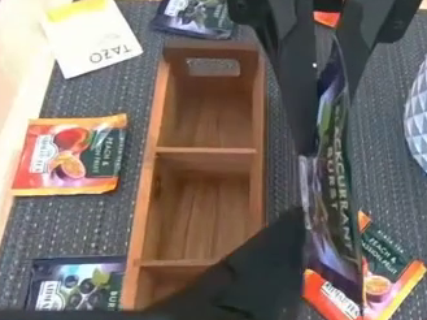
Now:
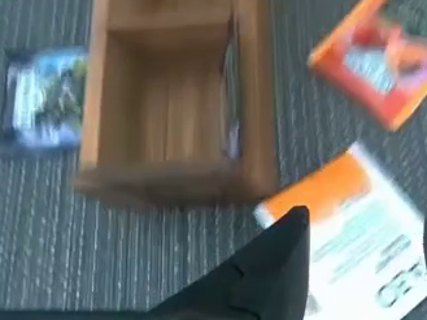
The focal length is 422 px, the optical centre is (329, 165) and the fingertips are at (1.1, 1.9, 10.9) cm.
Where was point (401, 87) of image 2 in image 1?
[367, 313]
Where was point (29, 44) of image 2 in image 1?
[53, 249]
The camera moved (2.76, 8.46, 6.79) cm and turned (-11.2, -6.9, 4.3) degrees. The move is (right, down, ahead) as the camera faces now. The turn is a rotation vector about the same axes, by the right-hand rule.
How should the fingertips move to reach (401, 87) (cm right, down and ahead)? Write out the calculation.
Match in image 1: (367, 313)
Lens distortion: small
With the camera's turn undone = (367, 313) rotated by (11.2, 6.9, -4.3) degrees = (424, 222)
Disparity in y = 222 - 87 = 135 px
Pixels from centre = 222 - 165 = 57 px
Depth = (focal length * move down - pixels from centre * move ahead) / disparity = (422 * 8.46 - 57 * 6.79) / 135 = (3570.12 - 387.03) / 135 = 3183.09 / 135 = 23.6 cm
Right of the camera = (x - centre x) * depth / focal length = (401 - 329) * 23.6 / 422 = 4.0 cm
Down from the camera = (y - centre y) * depth / focal length = (87 - 165) * 23.6 / 422 = -4.4 cm
From the fingertips = (right, down, depth) - fingertips = (4.0, -4.4, 23.6) - (1.1, 1.9, 10.9) = (2.9, -6.3, 12.7) cm
Would the fingertips close on that exact spot? no
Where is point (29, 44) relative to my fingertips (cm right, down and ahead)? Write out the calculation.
Match in image 1: (53, 249)
Lens distortion: small
With the camera's turn undone = (53, 249) rotated by (11.2, 6.9, -4.3) degrees = (129, 179)
Disparity in y = 179 - 44 = 135 px
Pixels from centre = 179 - 165 = 14 px
Depth = (focal length * move down - pixels from centre * move ahead) / disparity = (422 * 8.46 - 14 * 6.79) / 135 = (3570.12 - 95.06) / 135 = 3475.06 / 135 = 25.7 cm
Right of the camera: about -18.6 cm
Down from the camera: about -7.5 cm
From the fingertips = (right, down, depth) - fingertips = (-18.6, -7.5, 25.7) - (1.1, 1.9, 10.9) = (-19.7, -9.4, 14.8) cm
Would the fingertips close on that exact spot? no
